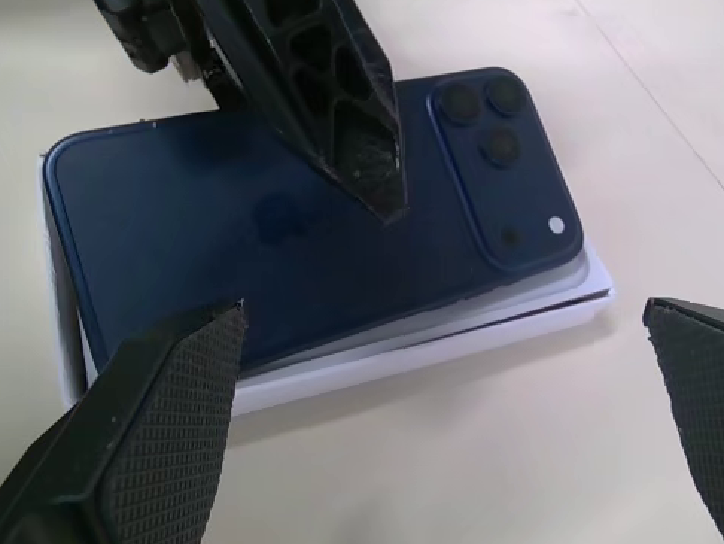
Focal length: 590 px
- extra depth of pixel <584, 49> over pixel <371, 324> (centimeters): 13.6
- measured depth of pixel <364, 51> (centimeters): 11.0
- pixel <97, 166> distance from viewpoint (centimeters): 15.7
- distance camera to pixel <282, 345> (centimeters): 15.4
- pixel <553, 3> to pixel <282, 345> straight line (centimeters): 26.4
